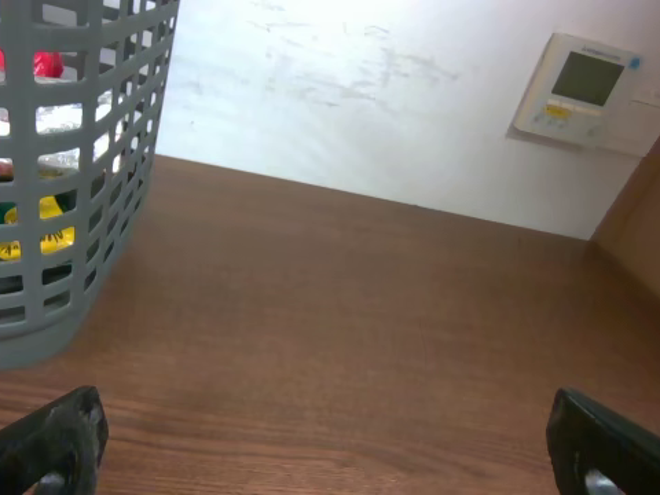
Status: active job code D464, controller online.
What's the 3D distance the white wall thermostat at pixel column 579, row 90 to point column 646, row 121 in inches? Leave out the unit. 4.8
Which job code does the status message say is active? The active job code is D464.
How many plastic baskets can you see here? Just one
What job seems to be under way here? Unclear; the gripper holds nothing
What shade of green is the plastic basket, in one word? Grey
Seen from the camera, which is farther off, point column 189, row 211 or the white wall thermostat at pixel column 579, row 90? white wall thermostat at pixel column 579, row 90
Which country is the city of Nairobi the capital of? Kenya
Depth ordering question: point column 94, row 263 in front of point column 572, row 286 relative to the camera? Write 1 for yes and 0 for no. 1
